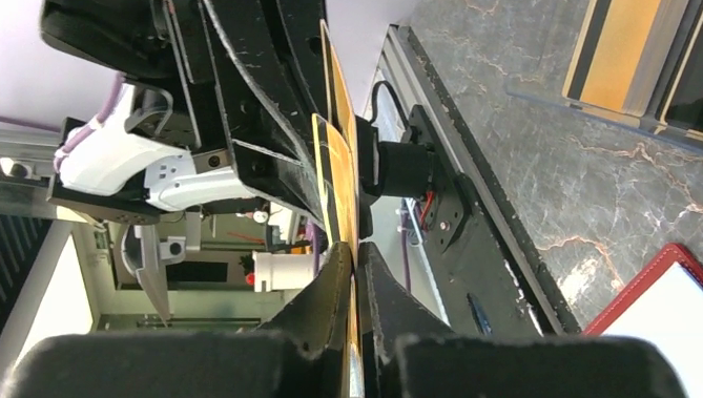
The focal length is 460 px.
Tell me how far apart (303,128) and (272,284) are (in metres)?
0.86

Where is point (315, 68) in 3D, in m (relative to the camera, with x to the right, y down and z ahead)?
(-0.015, -0.054, 0.188)

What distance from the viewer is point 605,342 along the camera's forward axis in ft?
0.11

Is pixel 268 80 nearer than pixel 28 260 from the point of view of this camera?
Yes

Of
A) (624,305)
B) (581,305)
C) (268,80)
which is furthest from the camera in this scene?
(581,305)

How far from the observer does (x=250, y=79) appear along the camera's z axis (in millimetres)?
179

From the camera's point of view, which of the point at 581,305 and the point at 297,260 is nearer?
the point at 581,305

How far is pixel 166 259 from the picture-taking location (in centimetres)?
94.6

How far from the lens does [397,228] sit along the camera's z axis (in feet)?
1.98

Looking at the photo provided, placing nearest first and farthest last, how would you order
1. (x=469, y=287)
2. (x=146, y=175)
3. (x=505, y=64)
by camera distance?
(x=505, y=64), (x=469, y=287), (x=146, y=175)

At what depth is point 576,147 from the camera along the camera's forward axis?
12.31 inches

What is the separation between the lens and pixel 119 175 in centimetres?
45.1

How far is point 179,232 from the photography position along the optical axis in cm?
93.3

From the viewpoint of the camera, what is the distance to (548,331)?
331 mm

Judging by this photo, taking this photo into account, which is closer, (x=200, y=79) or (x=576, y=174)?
(x=200, y=79)

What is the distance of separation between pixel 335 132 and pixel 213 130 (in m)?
0.09

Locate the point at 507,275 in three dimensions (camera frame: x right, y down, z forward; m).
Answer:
(0.131, 0.064, 0.379)

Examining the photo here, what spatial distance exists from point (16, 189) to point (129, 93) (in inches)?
19.62

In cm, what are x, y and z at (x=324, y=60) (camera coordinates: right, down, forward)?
(-1.1, -5.6, 18.4)

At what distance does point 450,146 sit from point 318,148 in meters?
0.35

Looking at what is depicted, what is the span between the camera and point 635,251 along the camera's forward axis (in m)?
0.26

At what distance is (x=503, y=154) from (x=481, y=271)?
0.11m

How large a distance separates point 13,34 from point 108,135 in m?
0.42
